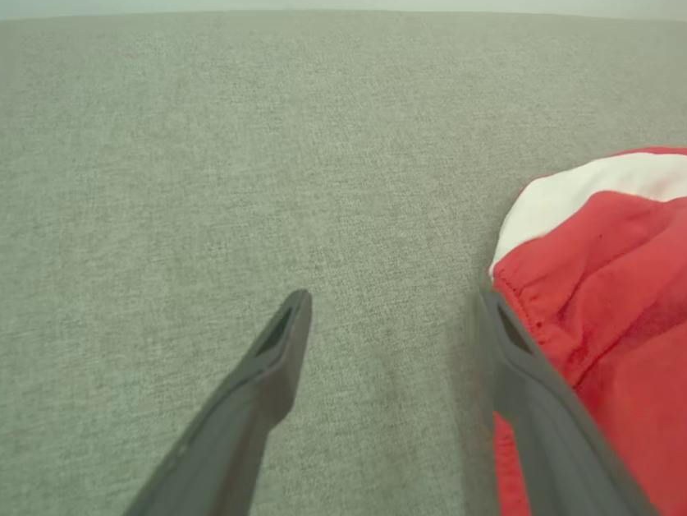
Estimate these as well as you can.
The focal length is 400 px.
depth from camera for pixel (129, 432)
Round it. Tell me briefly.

About 15 cm.

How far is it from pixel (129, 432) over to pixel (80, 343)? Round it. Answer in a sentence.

It comes to 4 cm.

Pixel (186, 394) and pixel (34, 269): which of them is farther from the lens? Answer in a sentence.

Pixel (34, 269) is the farther one.

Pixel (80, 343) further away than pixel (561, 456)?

yes

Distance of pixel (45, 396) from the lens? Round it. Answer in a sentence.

The depth is 15 cm.

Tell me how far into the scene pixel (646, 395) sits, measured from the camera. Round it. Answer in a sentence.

I'd estimate 13 cm.

